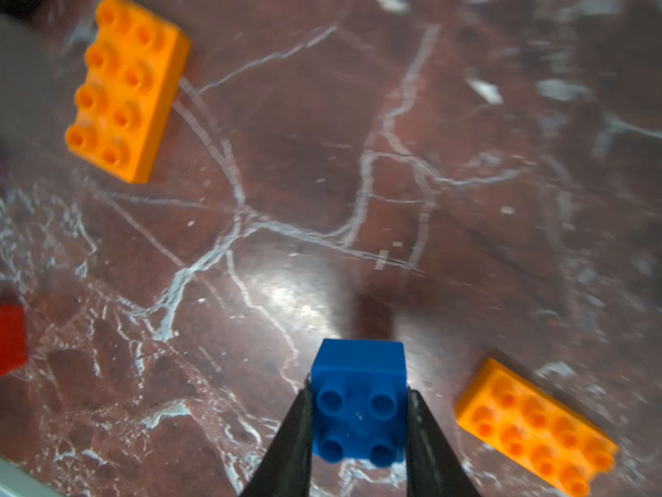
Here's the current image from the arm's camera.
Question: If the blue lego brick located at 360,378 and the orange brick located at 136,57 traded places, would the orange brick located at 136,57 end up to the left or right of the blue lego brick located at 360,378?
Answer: right

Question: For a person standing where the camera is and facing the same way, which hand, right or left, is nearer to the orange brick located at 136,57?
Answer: left

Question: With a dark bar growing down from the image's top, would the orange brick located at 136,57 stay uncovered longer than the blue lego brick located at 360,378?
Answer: no

